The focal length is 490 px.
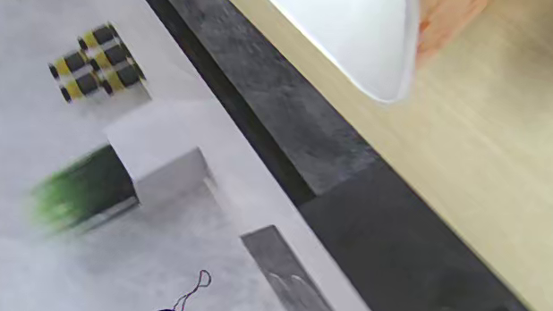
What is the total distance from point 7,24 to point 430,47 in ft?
1.941

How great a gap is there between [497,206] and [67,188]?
0.390 m

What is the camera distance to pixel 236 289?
43.8 cm

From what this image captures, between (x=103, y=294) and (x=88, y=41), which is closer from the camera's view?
(x=103, y=294)

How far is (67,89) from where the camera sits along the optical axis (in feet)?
1.844

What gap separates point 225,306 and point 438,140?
0.725ft

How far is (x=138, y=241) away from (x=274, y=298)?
5.65 inches

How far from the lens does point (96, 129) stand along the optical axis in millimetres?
532

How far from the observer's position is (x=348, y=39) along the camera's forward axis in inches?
10.27

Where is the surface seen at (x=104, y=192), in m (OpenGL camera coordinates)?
(-0.179, -0.037, -0.488)

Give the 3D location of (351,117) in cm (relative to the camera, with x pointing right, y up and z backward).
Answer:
(6.8, 3.4, -49.8)

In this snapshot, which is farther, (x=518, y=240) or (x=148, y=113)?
(x=148, y=113)

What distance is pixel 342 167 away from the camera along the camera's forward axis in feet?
1.638

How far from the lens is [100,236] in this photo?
46.5 cm

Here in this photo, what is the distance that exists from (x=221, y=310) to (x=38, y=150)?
0.279 metres

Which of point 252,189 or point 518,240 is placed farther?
point 252,189

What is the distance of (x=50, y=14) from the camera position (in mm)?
625

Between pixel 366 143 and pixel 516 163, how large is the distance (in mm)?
225

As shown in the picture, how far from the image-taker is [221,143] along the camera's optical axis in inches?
20.31

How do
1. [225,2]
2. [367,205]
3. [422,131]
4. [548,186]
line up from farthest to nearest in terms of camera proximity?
[225,2] > [367,205] > [422,131] > [548,186]

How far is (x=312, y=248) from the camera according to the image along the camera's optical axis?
17.95 inches

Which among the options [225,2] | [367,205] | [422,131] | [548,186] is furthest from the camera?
[225,2]

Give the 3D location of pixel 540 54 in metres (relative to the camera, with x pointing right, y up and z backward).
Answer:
(0.103, 0.039, -0.225)
